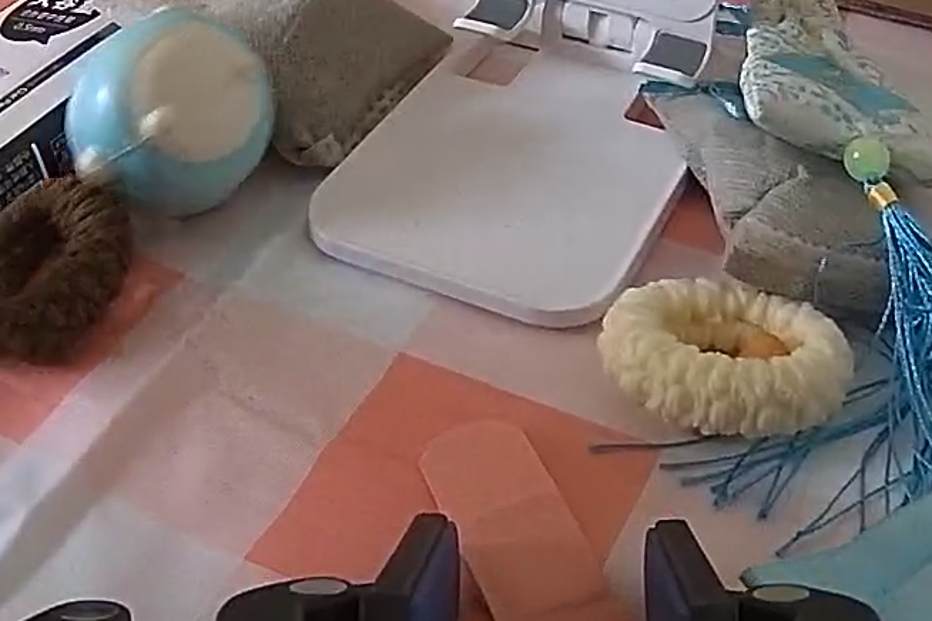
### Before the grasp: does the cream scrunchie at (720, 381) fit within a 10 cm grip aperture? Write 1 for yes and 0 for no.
1

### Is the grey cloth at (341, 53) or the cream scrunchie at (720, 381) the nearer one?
cream scrunchie

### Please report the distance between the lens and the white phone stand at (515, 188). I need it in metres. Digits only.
0.239

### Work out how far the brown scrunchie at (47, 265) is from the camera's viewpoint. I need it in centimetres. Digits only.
20.9

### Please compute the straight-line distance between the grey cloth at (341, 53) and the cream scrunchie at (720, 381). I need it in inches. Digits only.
5.2

